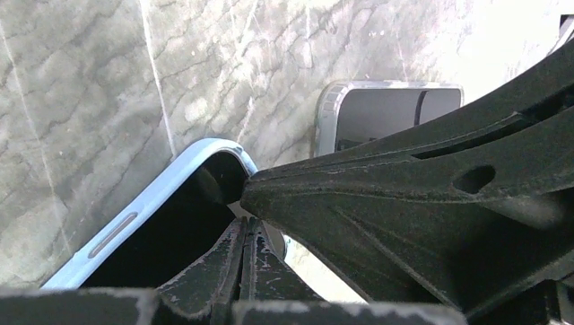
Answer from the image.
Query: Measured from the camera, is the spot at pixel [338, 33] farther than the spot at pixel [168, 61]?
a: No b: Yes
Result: b
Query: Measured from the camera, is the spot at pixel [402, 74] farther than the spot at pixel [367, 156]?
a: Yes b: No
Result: a
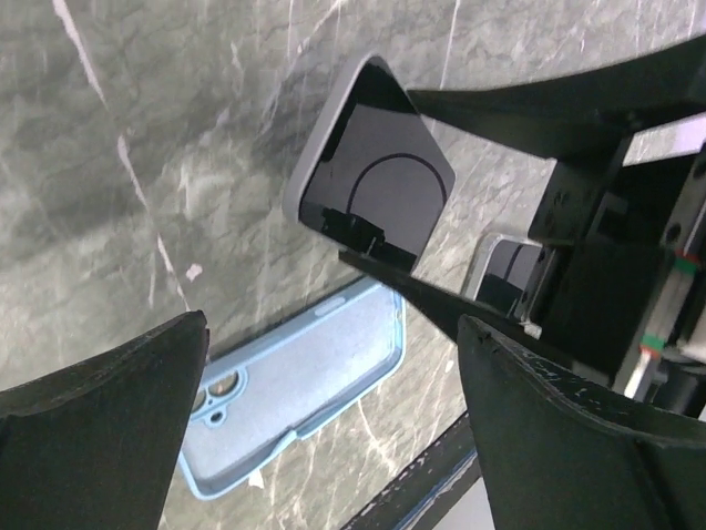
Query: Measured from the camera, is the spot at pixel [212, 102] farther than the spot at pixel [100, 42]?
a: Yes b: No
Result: a
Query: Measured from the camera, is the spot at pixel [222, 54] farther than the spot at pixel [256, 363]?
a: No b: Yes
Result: a
